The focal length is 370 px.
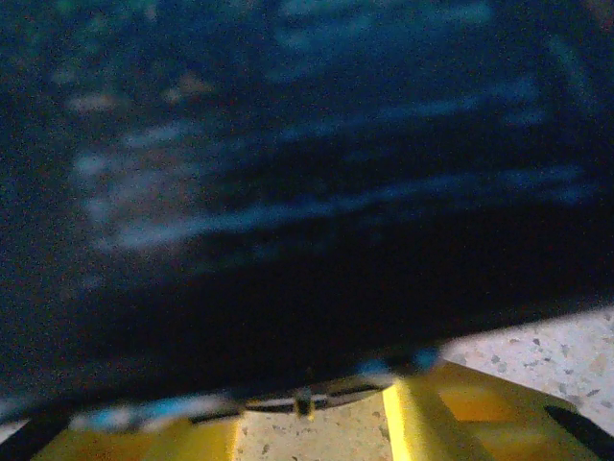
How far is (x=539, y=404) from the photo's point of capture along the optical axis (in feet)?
0.207

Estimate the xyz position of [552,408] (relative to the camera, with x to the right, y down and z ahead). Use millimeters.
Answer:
(41, 30, 62)

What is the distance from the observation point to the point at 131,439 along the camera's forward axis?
0.196ft

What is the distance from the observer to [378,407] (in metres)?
0.093

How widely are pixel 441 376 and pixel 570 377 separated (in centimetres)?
4.4

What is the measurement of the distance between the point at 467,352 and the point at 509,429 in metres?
0.039

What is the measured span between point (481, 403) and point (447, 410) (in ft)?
0.043

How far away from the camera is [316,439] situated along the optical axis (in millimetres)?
91

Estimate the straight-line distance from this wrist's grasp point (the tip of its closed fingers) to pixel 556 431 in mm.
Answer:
52

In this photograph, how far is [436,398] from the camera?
66 millimetres

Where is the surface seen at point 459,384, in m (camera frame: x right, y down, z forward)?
(0.029, 0.030, 0.072)

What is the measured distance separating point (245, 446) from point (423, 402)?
0.050 meters

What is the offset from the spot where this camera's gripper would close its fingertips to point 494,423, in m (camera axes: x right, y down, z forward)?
(0.028, -0.004, -0.034)

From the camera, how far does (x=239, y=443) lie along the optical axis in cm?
9.2

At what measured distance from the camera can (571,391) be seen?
9.2cm

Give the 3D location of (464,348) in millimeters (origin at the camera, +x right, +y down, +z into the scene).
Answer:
(41, 31, 96)

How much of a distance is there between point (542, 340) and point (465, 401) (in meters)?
0.040

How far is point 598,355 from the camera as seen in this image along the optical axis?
0.094 metres

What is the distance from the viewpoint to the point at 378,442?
0.091 meters

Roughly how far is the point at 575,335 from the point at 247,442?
8.8 cm
